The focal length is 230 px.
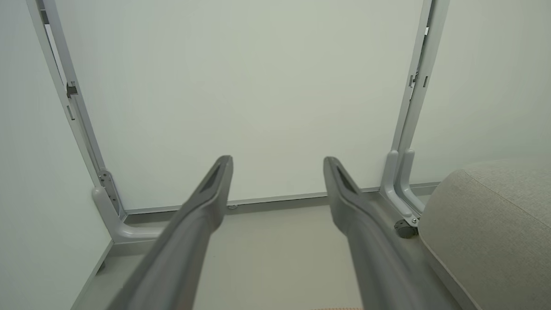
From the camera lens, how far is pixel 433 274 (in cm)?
62.4

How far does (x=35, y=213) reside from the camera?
15.39 inches

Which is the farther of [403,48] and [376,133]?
[376,133]

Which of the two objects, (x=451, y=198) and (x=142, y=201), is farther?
(x=142, y=201)

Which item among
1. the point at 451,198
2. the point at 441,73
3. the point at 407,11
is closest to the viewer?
the point at 451,198

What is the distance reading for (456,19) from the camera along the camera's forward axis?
25.42 inches

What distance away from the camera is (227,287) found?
602 mm

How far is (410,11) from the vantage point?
0.62m

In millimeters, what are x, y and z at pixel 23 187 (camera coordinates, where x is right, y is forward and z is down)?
(-441, 368, 58)

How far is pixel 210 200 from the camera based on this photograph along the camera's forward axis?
83 millimetres

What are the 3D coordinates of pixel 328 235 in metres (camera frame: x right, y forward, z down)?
(0.177, 0.758, 0.267)

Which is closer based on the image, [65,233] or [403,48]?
[65,233]

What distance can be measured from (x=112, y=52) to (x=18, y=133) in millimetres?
284

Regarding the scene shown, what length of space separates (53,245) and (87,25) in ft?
1.62

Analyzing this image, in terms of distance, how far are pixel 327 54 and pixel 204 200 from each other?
0.65 metres

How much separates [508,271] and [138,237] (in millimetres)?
841

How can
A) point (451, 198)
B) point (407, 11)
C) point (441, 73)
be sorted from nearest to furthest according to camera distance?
point (451, 198), point (407, 11), point (441, 73)

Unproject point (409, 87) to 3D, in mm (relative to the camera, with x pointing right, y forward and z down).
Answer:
(429, 723, -216)

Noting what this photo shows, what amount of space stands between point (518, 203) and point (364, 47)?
1.641 feet

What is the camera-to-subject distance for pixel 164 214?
0.80m

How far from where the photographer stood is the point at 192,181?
0.74 metres

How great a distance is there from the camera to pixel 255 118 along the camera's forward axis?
680mm

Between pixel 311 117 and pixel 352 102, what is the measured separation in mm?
137
